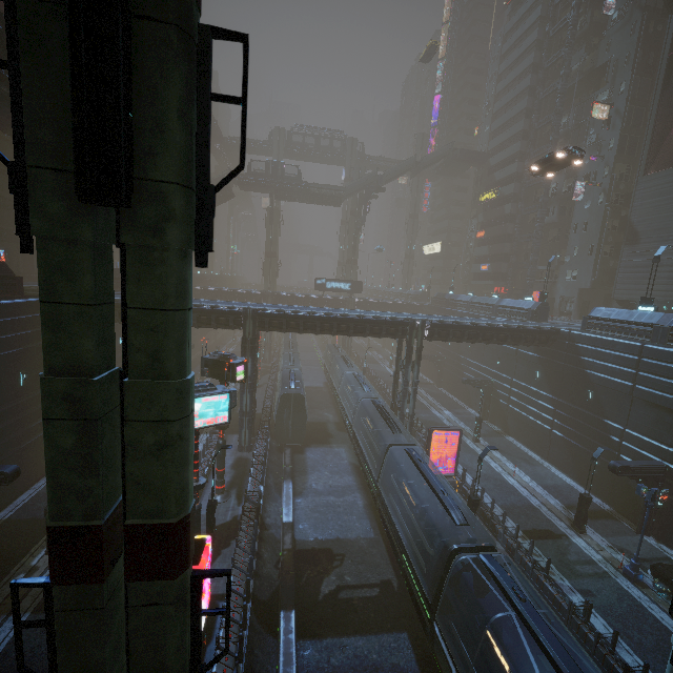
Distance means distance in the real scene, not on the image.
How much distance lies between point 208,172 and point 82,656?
845 centimetres

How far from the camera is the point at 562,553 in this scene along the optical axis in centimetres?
1945

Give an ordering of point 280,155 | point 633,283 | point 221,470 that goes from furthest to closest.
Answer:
1. point 280,155
2. point 633,283
3. point 221,470

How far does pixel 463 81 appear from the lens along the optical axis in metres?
73.4

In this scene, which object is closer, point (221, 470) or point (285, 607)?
point (285, 607)

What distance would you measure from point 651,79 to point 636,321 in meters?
34.6

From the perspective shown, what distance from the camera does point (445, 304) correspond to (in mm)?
52281

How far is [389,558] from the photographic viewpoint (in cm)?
1947

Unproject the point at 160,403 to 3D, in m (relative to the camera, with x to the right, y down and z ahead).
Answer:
(-2.77, 1.05, 5.30)

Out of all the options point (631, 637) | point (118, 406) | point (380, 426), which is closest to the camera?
point (118, 406)

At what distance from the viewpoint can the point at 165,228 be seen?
489cm

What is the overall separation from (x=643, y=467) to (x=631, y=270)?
77.4ft

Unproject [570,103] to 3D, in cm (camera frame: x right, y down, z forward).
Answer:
(3370, -3355, 4847)

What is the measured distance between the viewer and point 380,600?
1681 cm

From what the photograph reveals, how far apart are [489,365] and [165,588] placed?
39.8 m

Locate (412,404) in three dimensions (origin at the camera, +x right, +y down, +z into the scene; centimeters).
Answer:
(661, 588, 2919)

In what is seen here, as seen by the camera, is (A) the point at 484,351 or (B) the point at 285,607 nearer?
(B) the point at 285,607

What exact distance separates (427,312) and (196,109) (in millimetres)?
55143

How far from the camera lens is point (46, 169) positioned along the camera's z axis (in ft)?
15.0

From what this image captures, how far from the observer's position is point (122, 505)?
6.06m

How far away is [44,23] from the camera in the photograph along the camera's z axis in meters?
4.30

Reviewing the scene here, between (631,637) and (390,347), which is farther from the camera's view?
(390,347)

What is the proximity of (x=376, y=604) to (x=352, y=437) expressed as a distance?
44.7 feet
